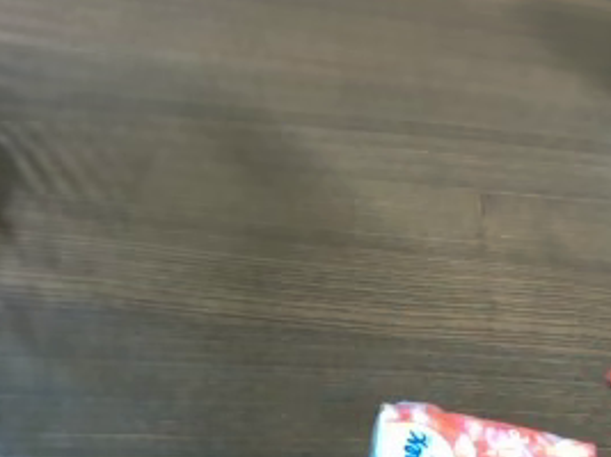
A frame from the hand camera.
> Range to the spot at (348,316)? Reply in plain English.
0.308 meters.
> what is distance between the spot at (227,202) and the spot at (561,321)
Reply in plain English.
Best guess: 0.161 meters.
> The spot at (262,103) and the spot at (348,316): distance? Reply in plain English.
Roughly 0.156 meters in a straight line.
> Is the spot at (140,279) nearer the camera than the spot at (262,103) is? True or false?
true
> The spot at (557,10) vs the spot at (92,28): is the first one nearer the camera? True or false?
false
> Compute the norm of the vector from the spot at (140,279) to the spot at (557,10). Reply in plain English.
My estimate is 0.397 meters.
